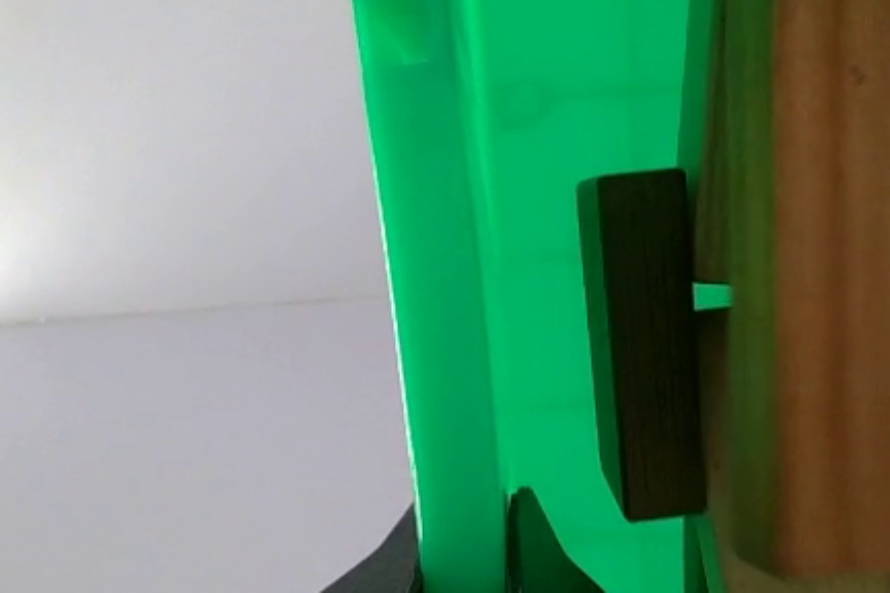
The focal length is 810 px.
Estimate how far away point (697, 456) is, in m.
0.125
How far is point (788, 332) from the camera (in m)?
0.094
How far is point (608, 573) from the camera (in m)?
0.194
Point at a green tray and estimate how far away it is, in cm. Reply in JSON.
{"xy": [524, 23], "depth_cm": 16.0}
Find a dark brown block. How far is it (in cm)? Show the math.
Pixel: (633, 215)
Endpoints: (631, 174), (655, 517)
Apparent size = √((655 − 631)² + (517 − 174)²) = 344 px
True size ≈ 5.2 cm
Depth = focal length × true size / apparent size = 810 × 5.2 / 344 = 12.2 cm
